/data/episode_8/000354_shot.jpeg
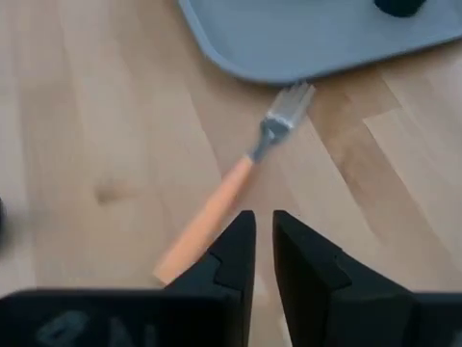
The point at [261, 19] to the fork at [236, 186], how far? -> around 8.1 in
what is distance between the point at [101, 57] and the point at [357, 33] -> around 10.6 in
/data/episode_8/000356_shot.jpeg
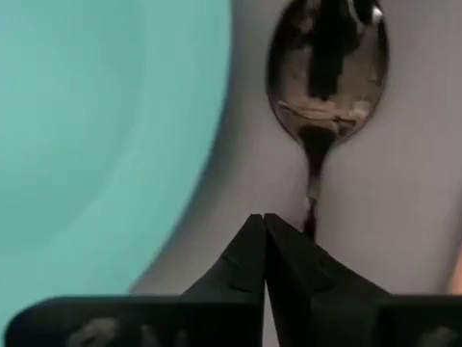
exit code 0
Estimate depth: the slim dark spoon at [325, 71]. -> around 4.3 in
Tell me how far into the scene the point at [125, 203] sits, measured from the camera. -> around 4.9 in
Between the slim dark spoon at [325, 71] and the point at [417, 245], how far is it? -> around 2.7 in
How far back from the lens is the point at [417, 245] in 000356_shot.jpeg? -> around 4.1 in
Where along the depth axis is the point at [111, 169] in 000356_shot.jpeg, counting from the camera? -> around 5.2 in
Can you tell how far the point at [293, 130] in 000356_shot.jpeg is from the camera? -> around 4.5 in
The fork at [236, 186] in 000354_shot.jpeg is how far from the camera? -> around 9.3 in
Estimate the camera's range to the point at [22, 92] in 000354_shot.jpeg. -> around 10.7 in
